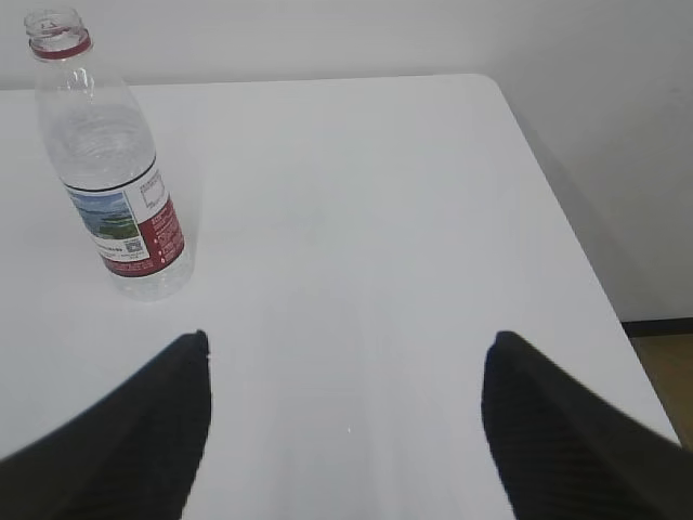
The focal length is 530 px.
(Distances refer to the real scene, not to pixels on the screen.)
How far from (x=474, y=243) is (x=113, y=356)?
12.66 inches

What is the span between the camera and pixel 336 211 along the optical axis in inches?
20.53

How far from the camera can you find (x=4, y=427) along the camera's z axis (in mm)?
364

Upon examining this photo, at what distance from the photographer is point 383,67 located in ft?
2.297

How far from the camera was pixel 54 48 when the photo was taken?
29.6 cm

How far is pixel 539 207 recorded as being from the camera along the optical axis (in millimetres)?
532

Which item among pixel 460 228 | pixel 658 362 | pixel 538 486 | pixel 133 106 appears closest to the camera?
pixel 538 486

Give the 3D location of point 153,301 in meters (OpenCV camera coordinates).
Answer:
(-0.163, 0.051, 0.444)

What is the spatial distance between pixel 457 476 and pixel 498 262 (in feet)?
0.647

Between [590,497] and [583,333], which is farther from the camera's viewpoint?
[583,333]

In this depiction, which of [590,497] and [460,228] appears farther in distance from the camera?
[460,228]

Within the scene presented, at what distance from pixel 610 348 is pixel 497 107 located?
0.343 metres

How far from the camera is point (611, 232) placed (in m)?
0.966

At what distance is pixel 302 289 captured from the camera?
453 millimetres

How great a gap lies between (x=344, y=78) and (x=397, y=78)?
0.229ft

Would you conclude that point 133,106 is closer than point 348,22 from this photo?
Yes

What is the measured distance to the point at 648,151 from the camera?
825 mm

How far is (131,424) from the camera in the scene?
0.260 feet

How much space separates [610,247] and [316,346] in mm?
781

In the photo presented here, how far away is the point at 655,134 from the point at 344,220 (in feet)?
1.847

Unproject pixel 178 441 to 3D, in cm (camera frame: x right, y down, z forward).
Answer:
(-3.0, 3.6, 9.5)

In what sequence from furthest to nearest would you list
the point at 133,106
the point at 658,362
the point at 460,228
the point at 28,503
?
the point at 658,362 > the point at 460,228 > the point at 133,106 > the point at 28,503

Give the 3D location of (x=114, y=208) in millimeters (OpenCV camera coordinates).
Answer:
(-160, -22, 366)
